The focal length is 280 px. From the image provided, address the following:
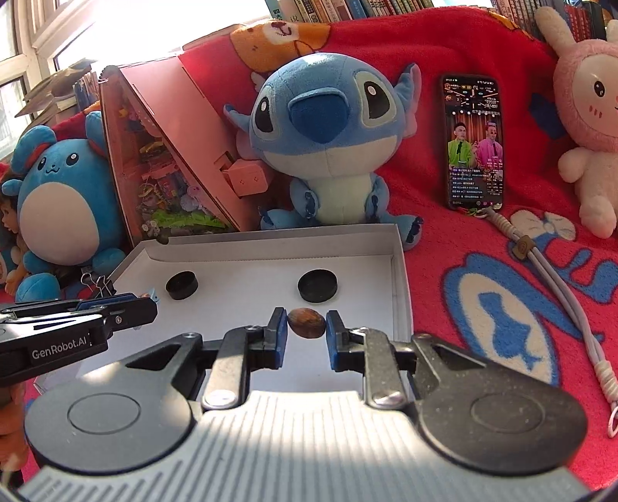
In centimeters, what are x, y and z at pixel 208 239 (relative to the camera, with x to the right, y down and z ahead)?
(-10.3, -0.6, 29.6)

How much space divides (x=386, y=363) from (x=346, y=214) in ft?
0.654

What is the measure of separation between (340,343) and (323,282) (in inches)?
5.76

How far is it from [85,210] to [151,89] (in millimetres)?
174

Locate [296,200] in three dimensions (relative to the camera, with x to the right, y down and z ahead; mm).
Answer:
(-9, -43, 276)

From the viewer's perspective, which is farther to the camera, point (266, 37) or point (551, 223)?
point (266, 37)

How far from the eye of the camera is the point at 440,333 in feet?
0.601

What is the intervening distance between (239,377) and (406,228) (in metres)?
0.220

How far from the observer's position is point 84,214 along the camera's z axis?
0.281 meters

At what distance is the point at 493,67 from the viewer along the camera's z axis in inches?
9.35

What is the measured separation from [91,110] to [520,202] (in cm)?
58.2

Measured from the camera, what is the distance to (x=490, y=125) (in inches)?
10.43

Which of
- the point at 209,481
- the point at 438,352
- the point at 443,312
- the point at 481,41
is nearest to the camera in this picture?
the point at 209,481

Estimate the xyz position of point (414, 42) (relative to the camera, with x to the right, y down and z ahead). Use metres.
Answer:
(0.129, -0.241, 0.261)

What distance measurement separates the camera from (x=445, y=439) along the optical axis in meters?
0.040

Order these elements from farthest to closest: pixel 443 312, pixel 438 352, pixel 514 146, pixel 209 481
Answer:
pixel 514 146 > pixel 443 312 > pixel 438 352 > pixel 209 481

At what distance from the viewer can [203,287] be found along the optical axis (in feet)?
0.901

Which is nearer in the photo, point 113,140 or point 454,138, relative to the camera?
point 113,140

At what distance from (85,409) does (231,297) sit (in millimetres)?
215

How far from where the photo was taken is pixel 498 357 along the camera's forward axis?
0.154 m

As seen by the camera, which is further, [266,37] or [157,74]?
[266,37]

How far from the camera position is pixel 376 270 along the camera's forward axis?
24.8cm

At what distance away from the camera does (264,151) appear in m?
0.256
